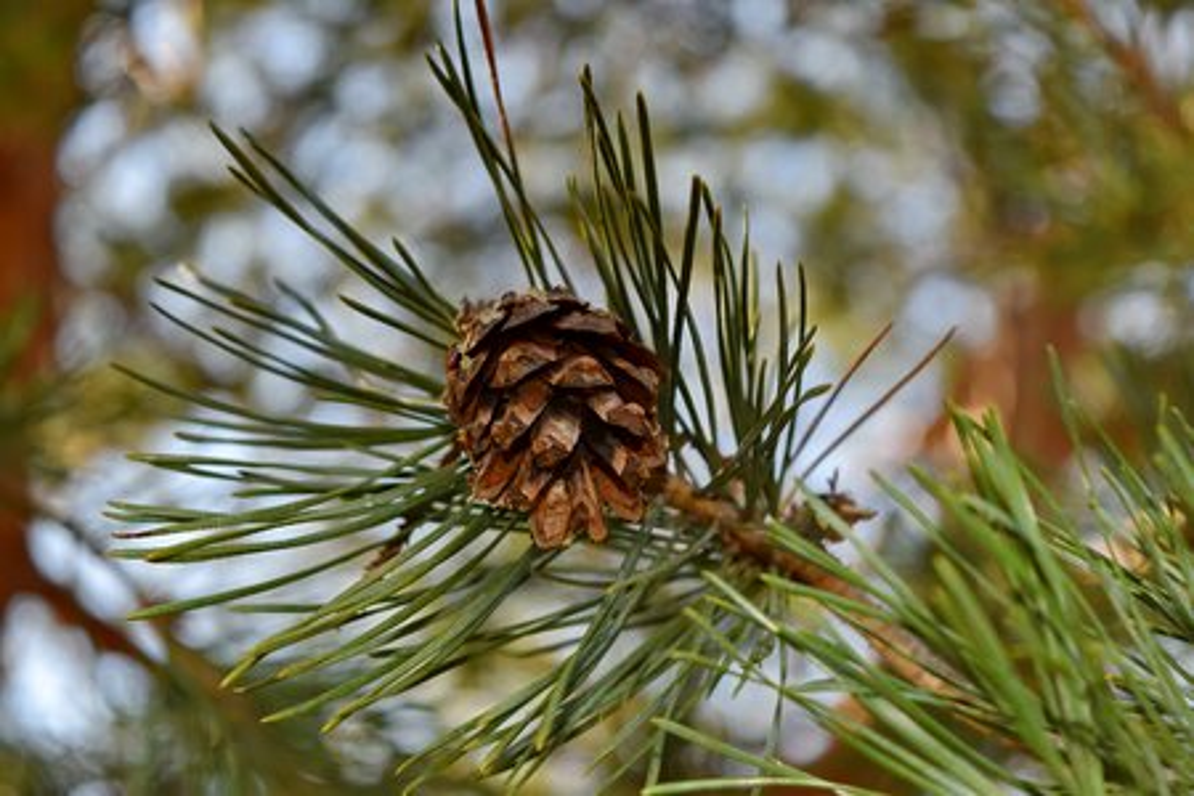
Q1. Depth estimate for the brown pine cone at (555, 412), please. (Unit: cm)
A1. 38.0

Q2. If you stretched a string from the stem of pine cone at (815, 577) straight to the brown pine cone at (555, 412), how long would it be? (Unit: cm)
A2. 6.0

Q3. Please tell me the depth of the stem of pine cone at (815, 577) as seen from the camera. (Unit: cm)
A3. 40.7

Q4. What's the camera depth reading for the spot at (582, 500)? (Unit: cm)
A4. 37.9

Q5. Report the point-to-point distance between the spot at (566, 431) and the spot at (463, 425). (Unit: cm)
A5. 2.0

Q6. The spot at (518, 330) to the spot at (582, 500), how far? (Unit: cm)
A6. 2.9

